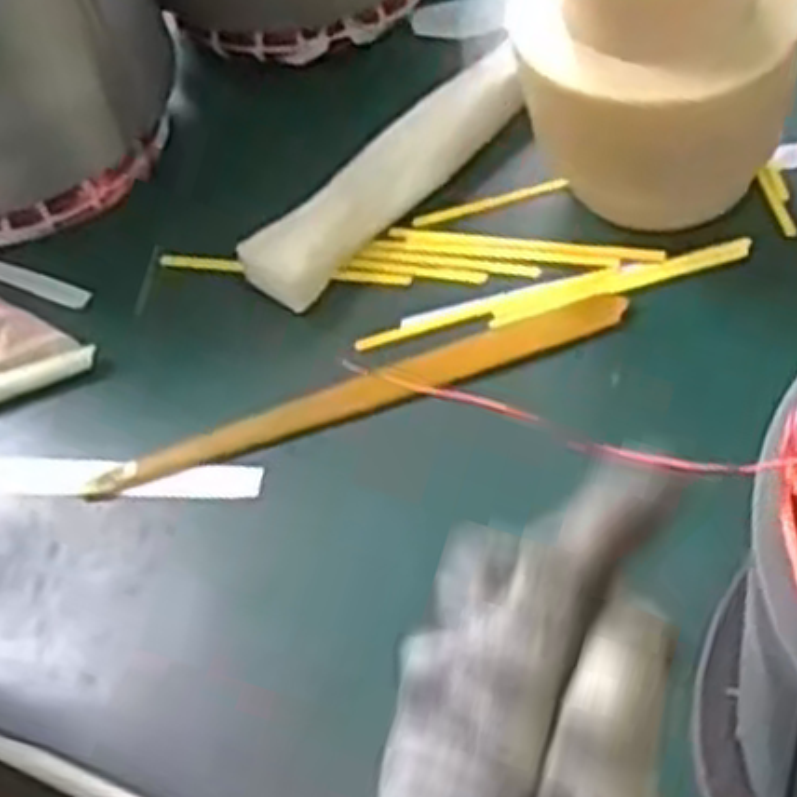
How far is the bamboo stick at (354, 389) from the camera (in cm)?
52.3
